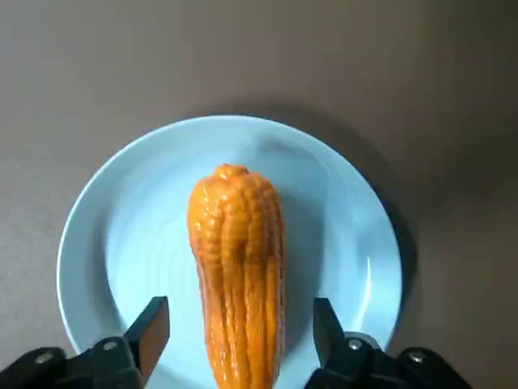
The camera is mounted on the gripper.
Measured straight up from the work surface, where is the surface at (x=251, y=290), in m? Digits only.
0.042
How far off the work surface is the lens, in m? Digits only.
0.174
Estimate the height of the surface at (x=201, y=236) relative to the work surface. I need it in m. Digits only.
0.045
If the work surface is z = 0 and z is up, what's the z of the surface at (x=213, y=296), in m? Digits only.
0.042
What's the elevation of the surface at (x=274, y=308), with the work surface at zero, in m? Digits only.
0.037
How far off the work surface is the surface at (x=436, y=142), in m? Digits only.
0.000
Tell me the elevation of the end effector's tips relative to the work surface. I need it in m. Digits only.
0.030
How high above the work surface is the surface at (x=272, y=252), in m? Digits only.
0.040
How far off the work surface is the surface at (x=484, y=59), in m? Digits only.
0.000
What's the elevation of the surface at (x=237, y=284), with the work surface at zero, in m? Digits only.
0.044
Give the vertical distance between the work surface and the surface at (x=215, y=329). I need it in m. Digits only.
0.039
